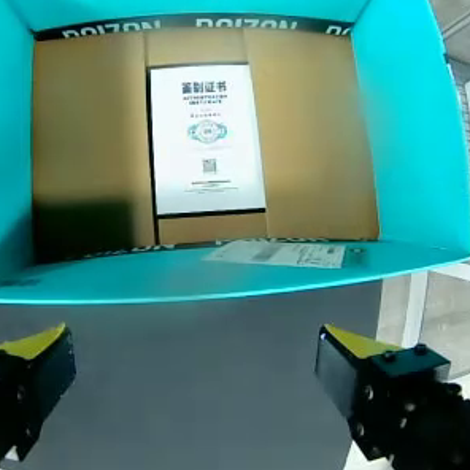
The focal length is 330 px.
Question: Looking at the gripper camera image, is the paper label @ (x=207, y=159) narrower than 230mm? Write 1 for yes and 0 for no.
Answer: 1

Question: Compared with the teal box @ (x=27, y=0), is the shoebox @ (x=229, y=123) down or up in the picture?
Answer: down

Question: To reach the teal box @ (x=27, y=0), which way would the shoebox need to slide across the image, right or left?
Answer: left

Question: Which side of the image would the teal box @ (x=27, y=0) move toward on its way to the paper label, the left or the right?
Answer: right

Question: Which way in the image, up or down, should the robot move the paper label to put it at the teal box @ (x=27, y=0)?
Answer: up

